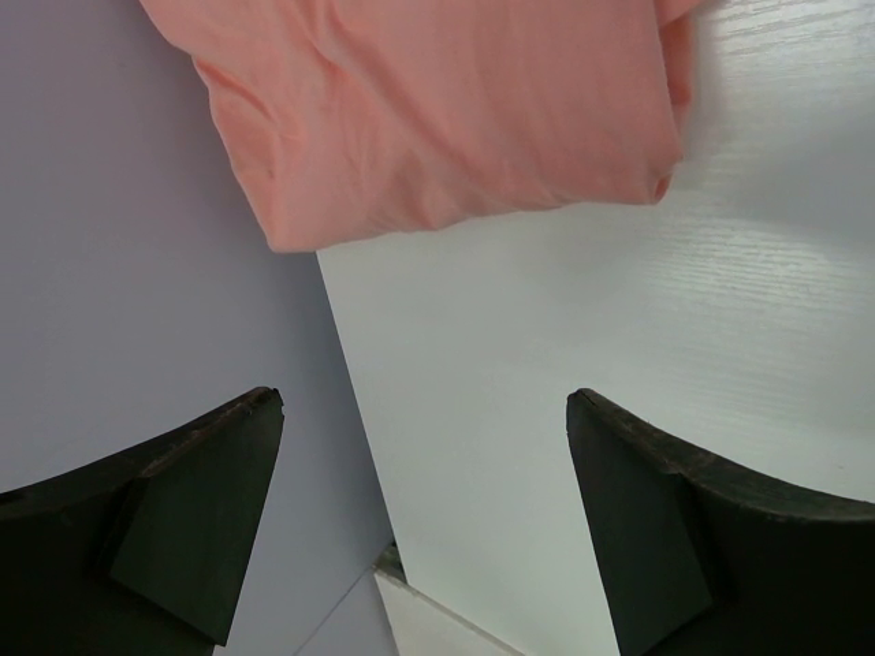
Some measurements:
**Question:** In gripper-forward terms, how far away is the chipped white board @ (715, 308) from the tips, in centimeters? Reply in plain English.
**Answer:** The approach depth from the fingertips to the chipped white board @ (715, 308) is about 5 centimeters.

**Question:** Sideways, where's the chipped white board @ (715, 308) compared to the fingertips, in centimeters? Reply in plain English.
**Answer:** I need to move sideways to line up with the chipped white board @ (715, 308), and the move is 11 centimeters right.

